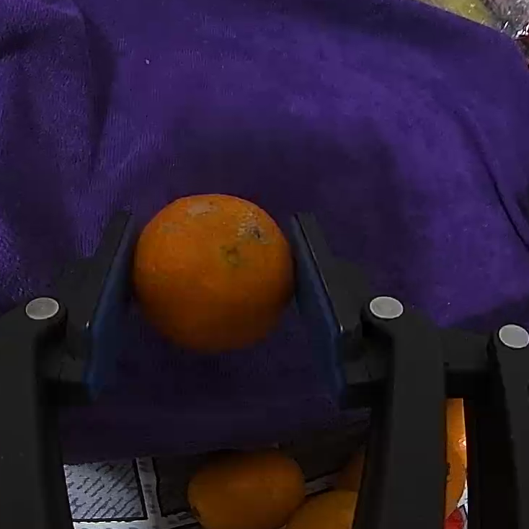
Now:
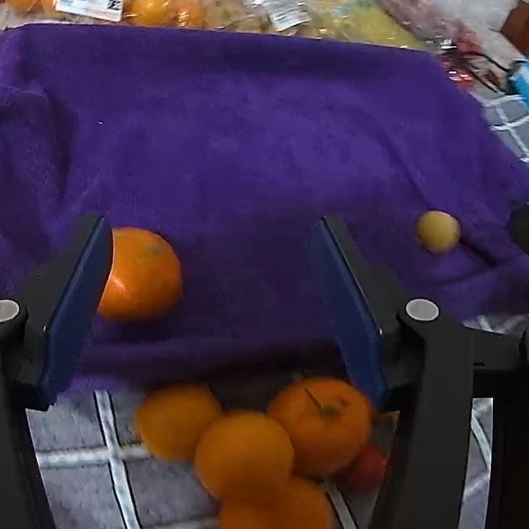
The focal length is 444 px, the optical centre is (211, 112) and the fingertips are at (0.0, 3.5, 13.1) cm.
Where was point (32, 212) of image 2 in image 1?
[53, 182]
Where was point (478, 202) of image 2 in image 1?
out of view
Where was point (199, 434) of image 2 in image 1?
[288, 515]
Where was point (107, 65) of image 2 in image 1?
out of view
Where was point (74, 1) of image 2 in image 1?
out of view
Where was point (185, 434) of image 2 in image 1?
[268, 513]
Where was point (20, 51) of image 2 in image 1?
out of view
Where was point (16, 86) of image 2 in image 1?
[43, 1]
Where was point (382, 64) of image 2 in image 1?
[465, 38]
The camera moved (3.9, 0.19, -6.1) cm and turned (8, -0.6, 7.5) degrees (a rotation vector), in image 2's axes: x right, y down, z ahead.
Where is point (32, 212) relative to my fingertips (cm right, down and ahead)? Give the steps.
Match in image 1: (53, 182)
Lens distortion: noticeable, but triangulation still works here
With the camera's turn undone = (53, 182) rotated by (-8, 0.6, -7.5) degrees = (68, 268)
Shift in y = 268 − 212 = 56 px
Pixels from centre = 268 − 112 = 156 px
Depth = (focal length × move down − pixels from centre × move ahead) / shift = (444 × 0.19 − 156 × (-6.1)) / 56 = (84.36 − (-951.6)) / 56 = 1035.96 / 56 = 18.5 cm
Right of the camera ≈ -8.1 cm
Down from the camera ≈ 4.5 cm
From the fingertips = (right, down, depth) − fingertips = (-8.1, 4.5, 18.5) − (0.0, 3.5, 13.1) = (-8.1, 1.0, 5.4) cm
Between the fingers? no
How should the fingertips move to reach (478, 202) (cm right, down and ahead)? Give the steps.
Match in image 1: out of view, so can't triangulate
Depth by eye ≈ 26.4 cm
Right of the camera ≈ 18.6 cm
Down from the camera ≈ 6.3 cm
From the fingertips = (right, down, depth) − fingertips = (18.6, 6.3, 26.4) − (0.0, 3.5, 13.1) = (18.6, 2.8, 13.3) cm
Between the fingers? no
